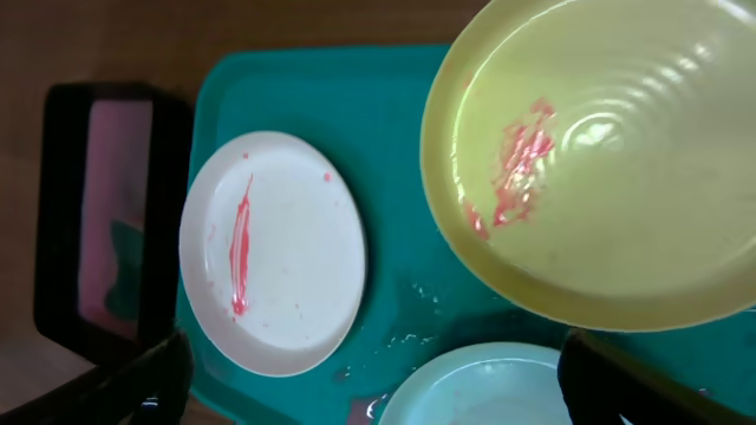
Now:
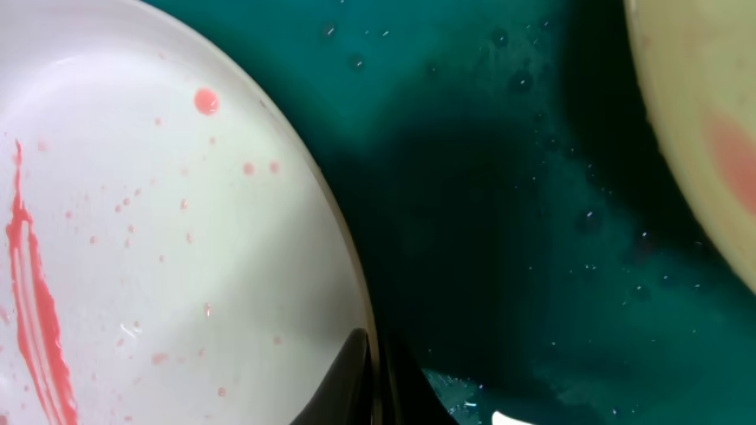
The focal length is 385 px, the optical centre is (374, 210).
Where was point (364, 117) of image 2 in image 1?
[370, 188]
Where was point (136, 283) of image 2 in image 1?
[284, 238]
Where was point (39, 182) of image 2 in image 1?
[255, 197]
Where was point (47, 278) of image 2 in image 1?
[250, 233]
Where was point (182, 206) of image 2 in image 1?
[306, 211]
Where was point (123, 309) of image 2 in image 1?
[277, 248]
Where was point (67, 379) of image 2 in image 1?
[249, 276]
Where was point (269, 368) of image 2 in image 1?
[327, 274]
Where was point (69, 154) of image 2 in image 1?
[268, 188]
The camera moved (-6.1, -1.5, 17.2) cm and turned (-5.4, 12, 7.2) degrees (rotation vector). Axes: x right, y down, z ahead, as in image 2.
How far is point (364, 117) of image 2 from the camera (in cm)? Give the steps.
Same point in image 1: (370, 188)
Lens distortion: small
Without the rotation = (370, 188) rotated by (5.4, -12, -7.2) degrees = (282, 156)
Shift in x = 282 − 364 = -82 px
Pixels from centre = 282 − 374 = -92 px
Depth = (focal length × move right − pixels from centre × move ahead) / shift = (385 × (-6.1) − (-92) × 17.2) / (-82) = (-2348.5 − (-1582.4)) / (-82) = -766.1 / (-82) = 9.3 cm
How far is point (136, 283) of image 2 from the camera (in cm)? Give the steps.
Same point in image 1: (284, 238)
Lens distortion: small
Without the rotation = (284, 238) rotated by (5.4, -12, -7.2) degrees = (196, 220)
Shift in y = 220 − 283 = -63 px
Pixels from centre = 220 − 210 = 10 px
Depth = (focal length × move down − pixels from centre × move ahead) / shift = (385 × (-1.5) − 10 × 17.2) / (-63) = (-577.5 − 172) / (-63) = -749.5 / (-63) = 11.9 cm
